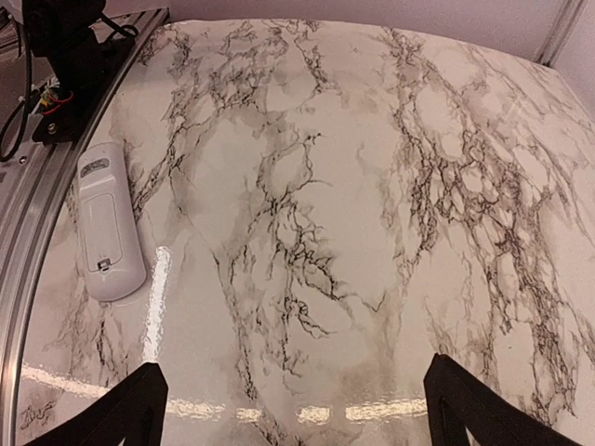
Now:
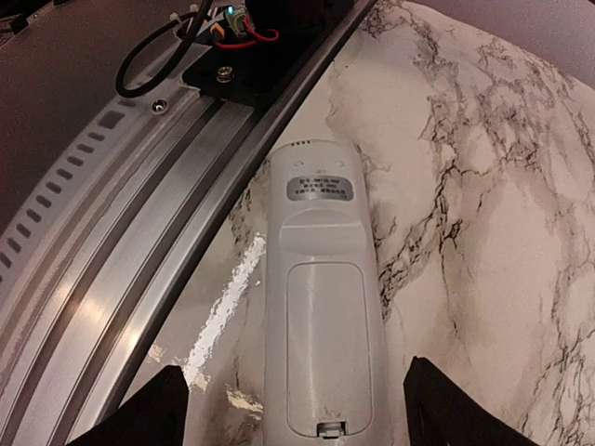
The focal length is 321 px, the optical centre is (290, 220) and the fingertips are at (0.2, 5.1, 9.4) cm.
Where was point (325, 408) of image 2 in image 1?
[99, 255]
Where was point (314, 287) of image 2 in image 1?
[91, 208]
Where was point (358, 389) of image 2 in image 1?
[113, 243]
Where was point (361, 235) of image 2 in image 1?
[112, 180]
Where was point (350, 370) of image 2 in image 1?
[108, 236]
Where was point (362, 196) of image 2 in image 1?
[119, 163]
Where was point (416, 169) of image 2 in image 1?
[157, 138]
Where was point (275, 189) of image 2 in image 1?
[77, 176]
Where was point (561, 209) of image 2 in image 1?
[269, 120]
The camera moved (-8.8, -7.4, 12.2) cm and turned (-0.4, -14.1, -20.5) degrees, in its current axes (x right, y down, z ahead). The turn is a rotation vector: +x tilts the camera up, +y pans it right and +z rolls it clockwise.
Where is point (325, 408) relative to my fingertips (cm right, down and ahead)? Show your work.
Same point in image 1: (99, 255)
Lens distortion: too large to triangulate
Depth ≈ 8.9 cm
Right of the camera ≈ 1.1 cm
Down from the camera ≈ 5.9 cm
Offset = (right, down, depth) - fingertips = (1.1, 5.9, 8.9) - (0.2, 5.1, 9.4) = (0.9, 0.8, -0.5) cm
Between the fingers? yes
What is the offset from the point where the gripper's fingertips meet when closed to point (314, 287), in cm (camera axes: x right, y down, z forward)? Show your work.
Same point in image 1: (91, 208)
Lens distortion: too large to triangulate
Depth ≈ 11.1 cm
Right of the camera = (x - centre x) × depth / focal length = (314 - 290) × 11.1 / 321 = 0.8 cm
Down from the camera = (y - centre y) × depth / focal length = (287 - 220) × 11.1 / 321 = 2.3 cm
Offset = (right, down, depth) - fingertips = (0.8, 2.3, 11.1) - (0.2, 5.1, 9.4) = (0.6, -2.8, 1.7) cm
Between the fingers? no
